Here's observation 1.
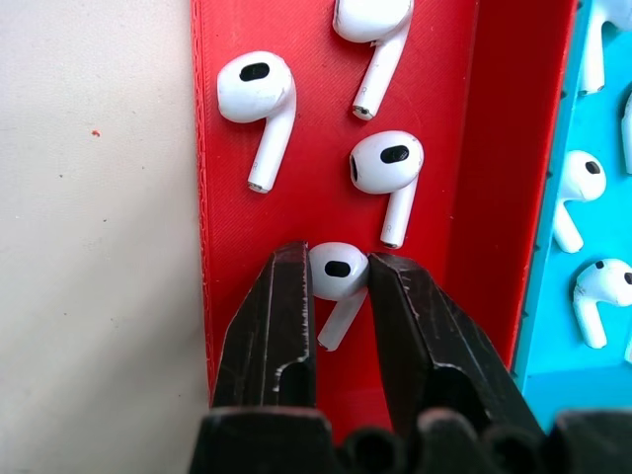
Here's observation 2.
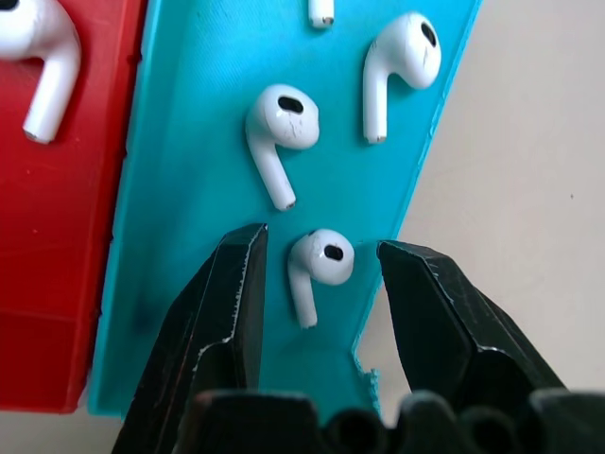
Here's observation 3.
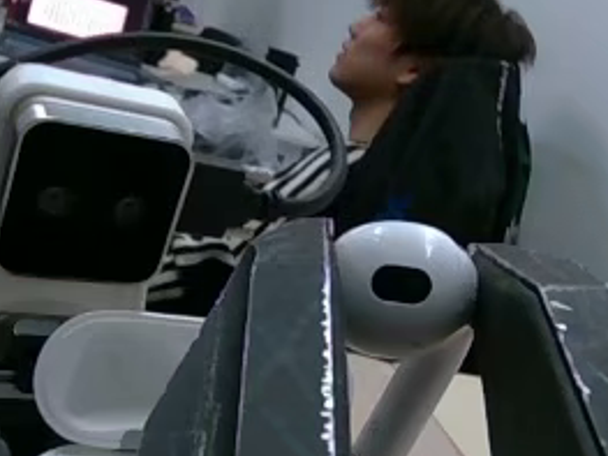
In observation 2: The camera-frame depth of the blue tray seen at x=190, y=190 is 9.4 cm.
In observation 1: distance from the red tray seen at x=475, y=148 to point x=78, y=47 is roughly 9.8 cm
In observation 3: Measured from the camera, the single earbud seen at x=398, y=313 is 9.7 cm away.
